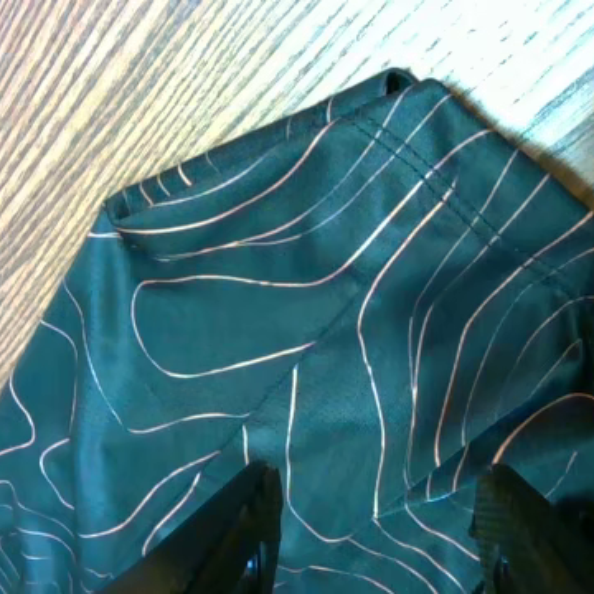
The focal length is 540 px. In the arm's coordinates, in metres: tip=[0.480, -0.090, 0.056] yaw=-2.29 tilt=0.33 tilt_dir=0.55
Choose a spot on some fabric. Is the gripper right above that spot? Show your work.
Fabric: at (353, 311)
Where the gripper would land: (442, 358)
Offset right in the picture: about -0.027 m
Offset up in the picture: about 0.010 m
Picture right, in the arm's axes = (cos(yaw), sin(yaw)) = (cos(-2.29), sin(-2.29)) = (-0.659, -0.752)
Picture up, in the arm's axes = (-sin(yaw), cos(yaw)) = (0.752, -0.659)
Move = offset right * picture right + offset up * picture up = -0.027 * (-0.659, -0.752) + 0.010 * (0.752, -0.659) = (0.025, 0.014) m
Goal = tip + move = (0.480, -0.090) + (0.025, 0.014) = (0.505, -0.076) m
Length of the move = sqrt(0.025^2 + 0.014^2) = 0.029 m
Lined up (within 0.02 m)? 0.029 >= 0.02, so no
